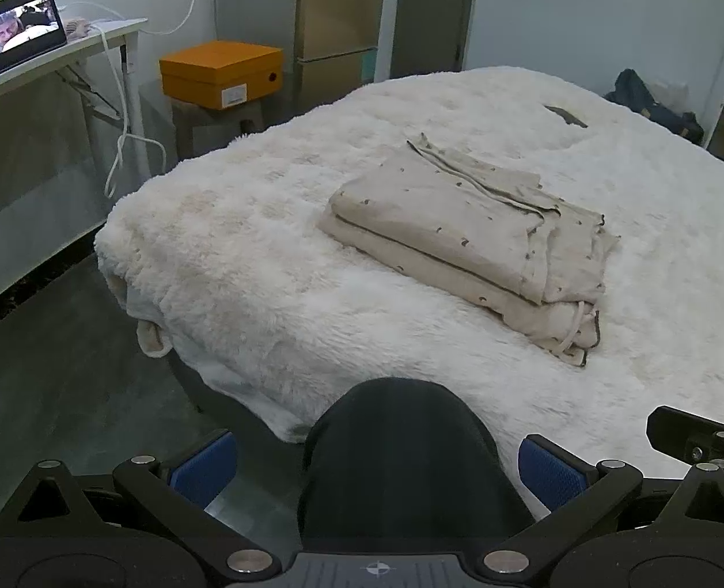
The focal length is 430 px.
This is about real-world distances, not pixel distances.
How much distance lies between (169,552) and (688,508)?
0.317ft

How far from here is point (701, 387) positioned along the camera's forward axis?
0.325 metres

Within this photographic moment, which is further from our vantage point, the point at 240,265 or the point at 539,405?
the point at 240,265

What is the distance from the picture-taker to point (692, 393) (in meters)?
0.320

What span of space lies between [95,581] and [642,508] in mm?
104

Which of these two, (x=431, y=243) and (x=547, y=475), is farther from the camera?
(x=431, y=243)

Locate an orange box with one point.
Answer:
(219, 71)

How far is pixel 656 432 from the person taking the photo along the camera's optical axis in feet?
0.445

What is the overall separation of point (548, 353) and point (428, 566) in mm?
334

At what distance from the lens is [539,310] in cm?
38.1

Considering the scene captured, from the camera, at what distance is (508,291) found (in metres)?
0.398

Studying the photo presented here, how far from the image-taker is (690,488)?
0.203 ft

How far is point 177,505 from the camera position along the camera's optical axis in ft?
0.232

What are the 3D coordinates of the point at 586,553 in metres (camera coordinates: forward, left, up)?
(0.053, -0.036, -0.042)

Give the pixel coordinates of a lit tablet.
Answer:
(0,40)

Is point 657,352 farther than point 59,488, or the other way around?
point 657,352

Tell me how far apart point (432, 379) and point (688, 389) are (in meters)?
0.268

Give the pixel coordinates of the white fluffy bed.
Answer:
[219, 246]

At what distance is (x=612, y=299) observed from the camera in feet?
1.343

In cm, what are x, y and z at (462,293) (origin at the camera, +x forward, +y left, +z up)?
(40.0, -9.6, 0.1)

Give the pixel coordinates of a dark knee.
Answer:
[398, 454]
